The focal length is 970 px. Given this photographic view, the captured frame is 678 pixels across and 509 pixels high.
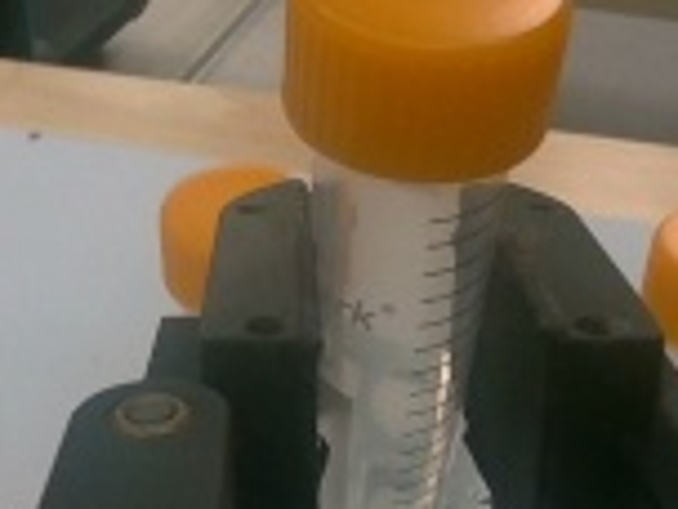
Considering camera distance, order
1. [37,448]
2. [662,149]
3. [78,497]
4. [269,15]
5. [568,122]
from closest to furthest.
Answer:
[78,497], [37,448], [662,149], [568,122], [269,15]

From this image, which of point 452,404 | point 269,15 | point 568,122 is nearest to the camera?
point 452,404

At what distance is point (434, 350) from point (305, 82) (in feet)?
0.094

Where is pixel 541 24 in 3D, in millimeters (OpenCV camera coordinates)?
(14, -15, 66)

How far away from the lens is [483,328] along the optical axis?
9.2cm

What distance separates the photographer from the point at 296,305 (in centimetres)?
8.0

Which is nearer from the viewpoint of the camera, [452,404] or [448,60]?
[448,60]

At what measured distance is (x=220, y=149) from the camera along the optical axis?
43.4 cm

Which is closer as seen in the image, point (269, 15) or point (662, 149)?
point (662, 149)

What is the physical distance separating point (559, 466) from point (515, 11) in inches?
1.45

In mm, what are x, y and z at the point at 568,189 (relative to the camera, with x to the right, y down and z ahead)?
(97, -27, 412)

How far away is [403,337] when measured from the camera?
85 mm

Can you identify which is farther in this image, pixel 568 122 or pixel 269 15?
pixel 269 15

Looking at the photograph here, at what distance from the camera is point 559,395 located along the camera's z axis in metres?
0.077

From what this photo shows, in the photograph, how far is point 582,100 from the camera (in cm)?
195.5

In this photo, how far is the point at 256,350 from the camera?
7.6 cm

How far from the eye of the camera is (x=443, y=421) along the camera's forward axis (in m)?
0.094

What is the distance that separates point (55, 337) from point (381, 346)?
23.2 cm

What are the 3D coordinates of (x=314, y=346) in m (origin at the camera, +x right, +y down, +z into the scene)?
(-0.002, 0.007, 0.077)

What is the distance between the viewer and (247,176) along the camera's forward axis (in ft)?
0.428

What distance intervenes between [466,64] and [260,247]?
0.103ft
